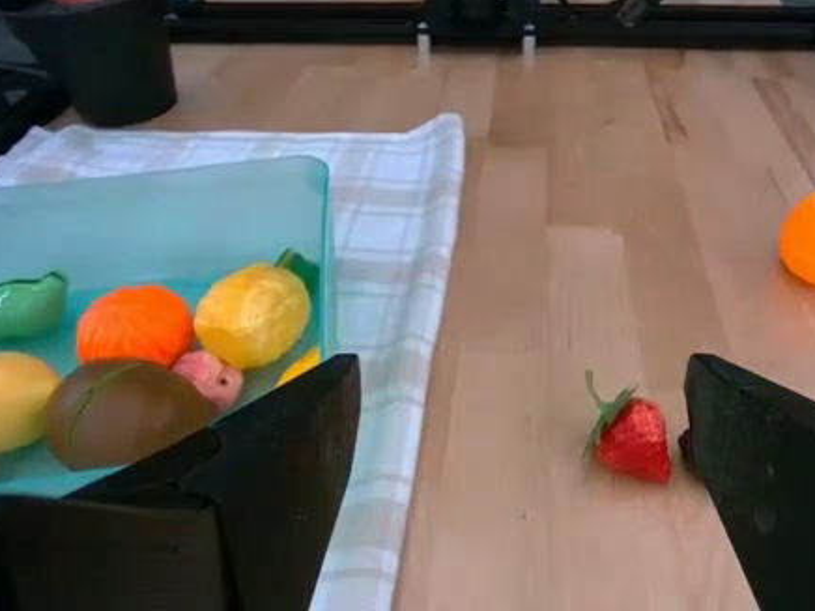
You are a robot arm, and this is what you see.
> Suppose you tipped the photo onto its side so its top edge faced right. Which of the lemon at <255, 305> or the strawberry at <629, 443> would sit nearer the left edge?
The strawberry
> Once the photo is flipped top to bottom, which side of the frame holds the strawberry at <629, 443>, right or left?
Right
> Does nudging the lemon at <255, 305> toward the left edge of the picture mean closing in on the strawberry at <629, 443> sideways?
No
